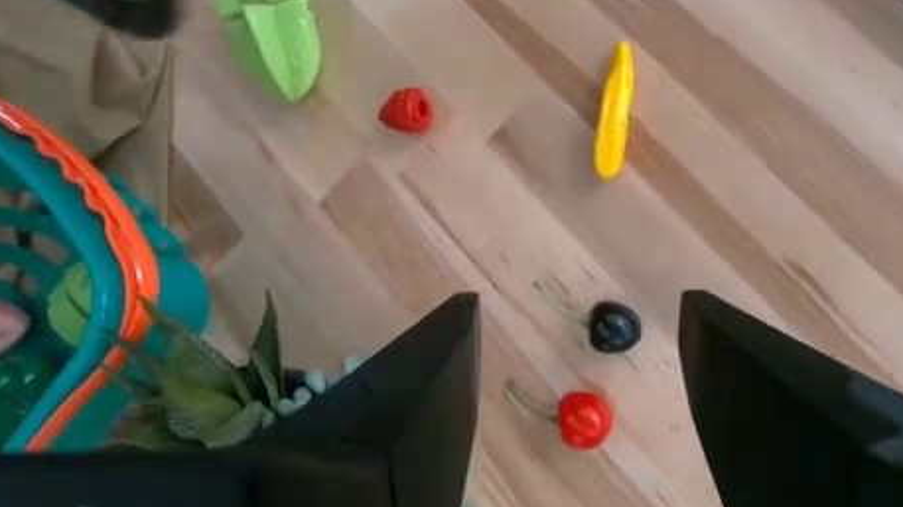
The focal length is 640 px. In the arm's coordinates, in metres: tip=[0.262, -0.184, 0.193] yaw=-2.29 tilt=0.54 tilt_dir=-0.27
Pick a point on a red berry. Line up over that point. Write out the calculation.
Red berry: pixel (586, 421)
Spot straight below the gripper: (658, 298)
Offset right in the picture ≈ -0.033 m
Offset up in the picture ≈ -0.055 m
Picture right, in the arm's axes = (cos(yaw), sin(yaw)) = (cos(-2.29), sin(-2.29)) = (-0.659, -0.752)
Picture up, in the arm's axes = (-sin(yaw), cos(yaw)) = (0.752, -0.659)
Move = offset right × picture right + offset up × picture up = -0.033 × (-0.659, -0.752) + (-0.055) × (0.752, -0.659) = (-0.020, 0.061) m
Goal = tip + move = (0.262, -0.184) + (-0.020, 0.061) = (0.242, -0.123) m
Distance to move = √((-0.020)² + 0.061²) = 0.064 m
Lined up already (within 0.02 m)? 0.064 ≥ 0.02, so no
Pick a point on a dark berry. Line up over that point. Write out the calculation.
Dark berry: pixel (614, 318)
Spot straight below the gripper: (658, 298)
Offset right in the picture ≈ -0.019 m
Offset up in the picture ≈ -0.009 m
Picture right, in the arm's axes = (cos(yaw), sin(yaw)) = (cos(-2.29), sin(-2.29)) = (-0.659, -0.752)
Picture up, in the arm's axes = (-sin(yaw), cos(yaw)) = (0.752, -0.659)
Move = offset right × picture right + offset up × picture up = -0.019 × (-0.659, -0.752) + (-0.009) × (0.752, -0.659) = (0.006, 0.020) m
Goal = tip + move = (0.262, -0.184) + (0.006, 0.020) = (0.268, -0.164) m
Distance to move = √(0.006² + 0.020²) = 0.021 m
Lined up already (within 0.02 m)? 0.021 ≥ 0.02, so no
